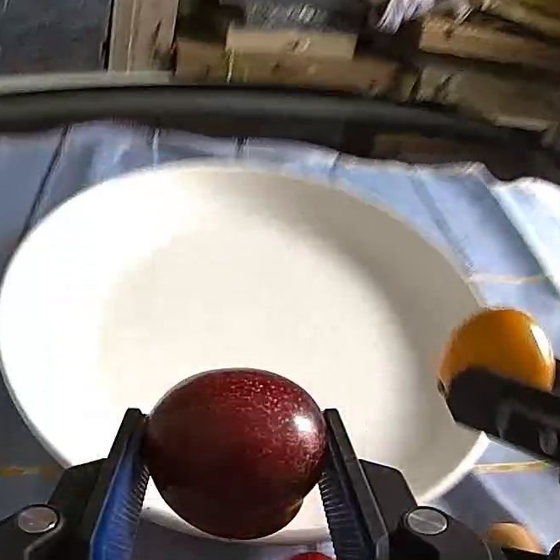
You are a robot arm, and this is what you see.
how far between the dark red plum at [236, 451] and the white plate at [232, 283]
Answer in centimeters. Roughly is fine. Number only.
21
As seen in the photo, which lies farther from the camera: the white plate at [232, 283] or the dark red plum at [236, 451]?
white plate
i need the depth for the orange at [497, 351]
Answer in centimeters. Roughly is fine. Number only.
14
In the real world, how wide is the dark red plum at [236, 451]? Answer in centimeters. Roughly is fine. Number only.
4
